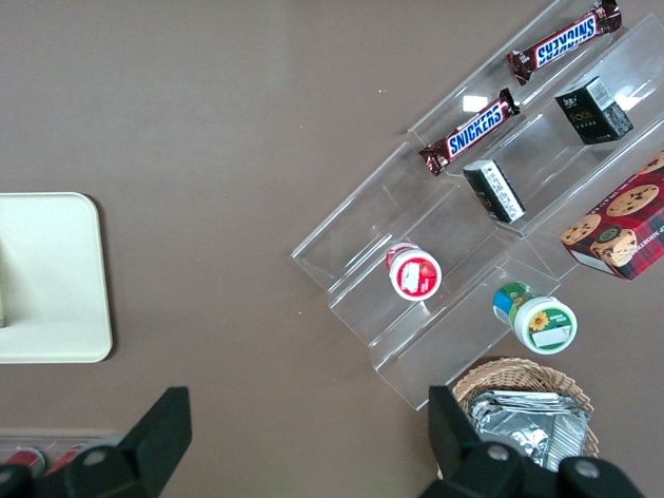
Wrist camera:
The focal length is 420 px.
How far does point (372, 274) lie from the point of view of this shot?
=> Maybe 59.2 centimetres.
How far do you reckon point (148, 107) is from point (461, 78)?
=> About 43.4 centimetres, straight-line.
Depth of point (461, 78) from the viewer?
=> Estimated at 57.0 centimetres.
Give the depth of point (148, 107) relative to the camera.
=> 58.7 centimetres or so.
